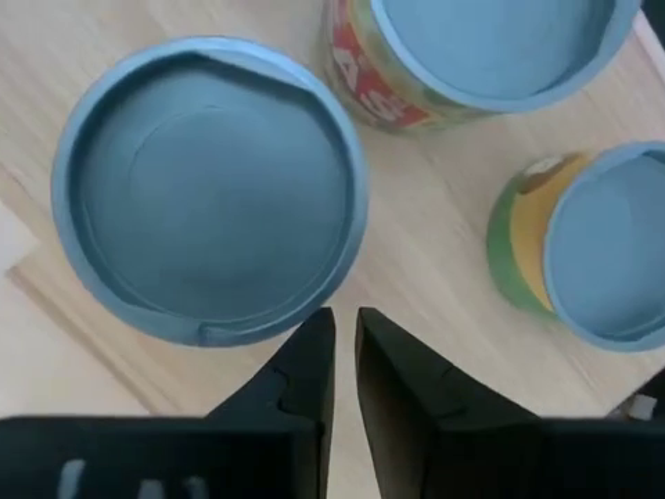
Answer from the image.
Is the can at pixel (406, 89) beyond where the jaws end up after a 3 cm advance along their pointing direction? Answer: no
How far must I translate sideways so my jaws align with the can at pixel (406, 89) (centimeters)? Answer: 1.4 cm to the right
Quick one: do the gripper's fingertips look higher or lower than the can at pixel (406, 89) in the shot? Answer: lower
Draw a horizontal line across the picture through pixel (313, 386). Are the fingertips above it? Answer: yes
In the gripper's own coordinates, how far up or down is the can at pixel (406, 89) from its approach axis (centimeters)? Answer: 5.4 cm up
